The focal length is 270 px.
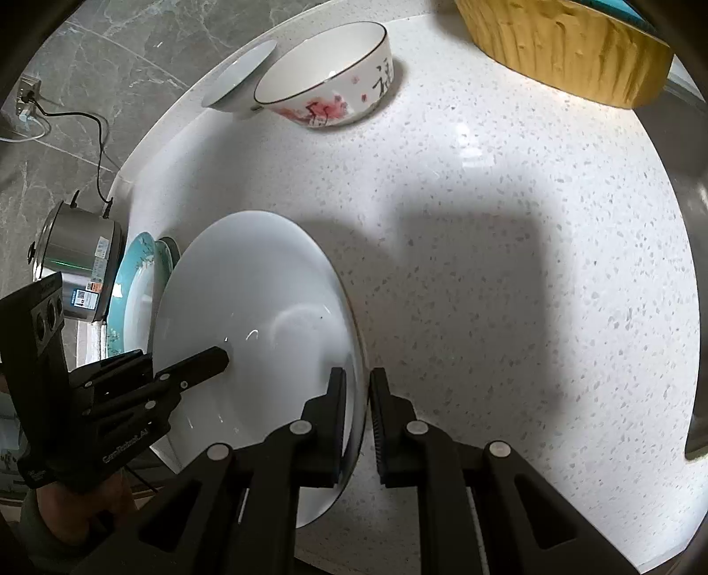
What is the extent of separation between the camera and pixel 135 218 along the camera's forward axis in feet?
1.358

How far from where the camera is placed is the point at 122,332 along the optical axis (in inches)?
12.00

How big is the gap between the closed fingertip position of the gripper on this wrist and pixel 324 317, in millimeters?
44

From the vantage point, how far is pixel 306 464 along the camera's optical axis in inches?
2.52

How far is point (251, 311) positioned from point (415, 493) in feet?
0.496

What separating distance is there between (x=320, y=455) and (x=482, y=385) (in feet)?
0.322

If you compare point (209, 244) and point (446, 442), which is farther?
point (209, 244)

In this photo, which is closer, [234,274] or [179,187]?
[234,274]

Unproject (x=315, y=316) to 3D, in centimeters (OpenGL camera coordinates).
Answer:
(-2.2, -0.6, -15.8)

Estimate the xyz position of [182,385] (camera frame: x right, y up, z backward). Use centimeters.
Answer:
(-9.9, -4.6, -12.9)

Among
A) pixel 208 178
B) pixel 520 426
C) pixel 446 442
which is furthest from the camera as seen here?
pixel 208 178

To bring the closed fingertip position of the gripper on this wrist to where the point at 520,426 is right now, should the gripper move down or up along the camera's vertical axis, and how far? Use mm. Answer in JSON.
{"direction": "down", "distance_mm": 28}

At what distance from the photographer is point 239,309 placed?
6.29 inches

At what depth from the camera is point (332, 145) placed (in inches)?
7.78

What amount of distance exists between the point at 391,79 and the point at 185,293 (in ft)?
0.711

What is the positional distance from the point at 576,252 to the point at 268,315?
0.614 ft

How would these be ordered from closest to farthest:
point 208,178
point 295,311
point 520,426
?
point 520,426 → point 295,311 → point 208,178

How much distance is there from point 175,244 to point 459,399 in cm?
32.8

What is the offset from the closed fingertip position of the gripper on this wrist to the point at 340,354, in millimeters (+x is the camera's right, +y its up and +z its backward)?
(-8, 10, -20)

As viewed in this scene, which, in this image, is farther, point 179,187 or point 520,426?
point 179,187

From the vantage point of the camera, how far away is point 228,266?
148mm

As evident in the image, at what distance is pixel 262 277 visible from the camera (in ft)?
0.497

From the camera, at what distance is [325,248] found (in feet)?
0.601

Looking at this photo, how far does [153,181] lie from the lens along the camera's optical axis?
39.7 cm

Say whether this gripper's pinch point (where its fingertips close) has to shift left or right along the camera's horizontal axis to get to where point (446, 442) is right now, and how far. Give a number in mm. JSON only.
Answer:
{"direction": "right", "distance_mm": 26}

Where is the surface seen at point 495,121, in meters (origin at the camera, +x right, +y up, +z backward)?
(0.101, 0.131, -0.140)

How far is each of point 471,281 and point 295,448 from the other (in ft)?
0.396
